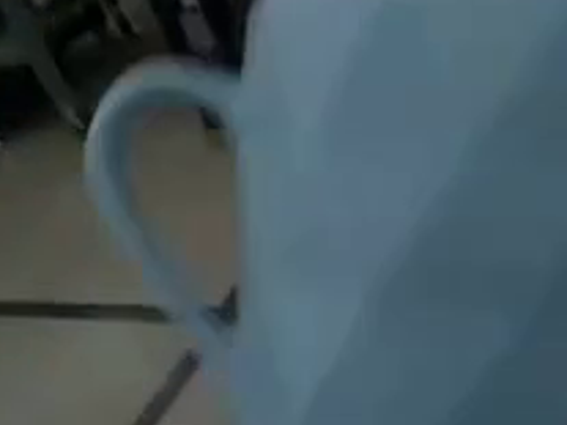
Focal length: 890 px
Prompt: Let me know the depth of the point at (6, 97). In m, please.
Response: 4.07 m

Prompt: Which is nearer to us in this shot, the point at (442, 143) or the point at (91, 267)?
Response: The point at (442, 143)

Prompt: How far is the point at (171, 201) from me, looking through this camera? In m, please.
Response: 3.02 m

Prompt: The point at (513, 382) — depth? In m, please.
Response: 0.13 m

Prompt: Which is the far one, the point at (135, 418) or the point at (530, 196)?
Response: The point at (135, 418)

